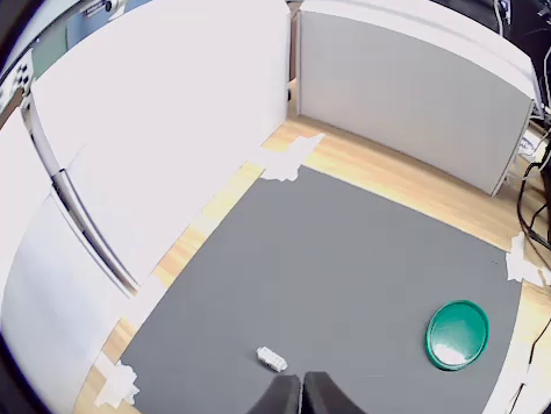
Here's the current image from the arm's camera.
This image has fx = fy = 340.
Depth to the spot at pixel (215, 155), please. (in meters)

0.377 m

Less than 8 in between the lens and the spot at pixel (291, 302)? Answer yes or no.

no

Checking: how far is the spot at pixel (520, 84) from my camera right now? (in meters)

0.246 m

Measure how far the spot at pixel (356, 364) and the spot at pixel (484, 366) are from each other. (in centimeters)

15.7 cm

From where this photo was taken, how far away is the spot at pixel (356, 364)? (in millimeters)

267 mm

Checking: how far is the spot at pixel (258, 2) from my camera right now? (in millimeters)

313 mm

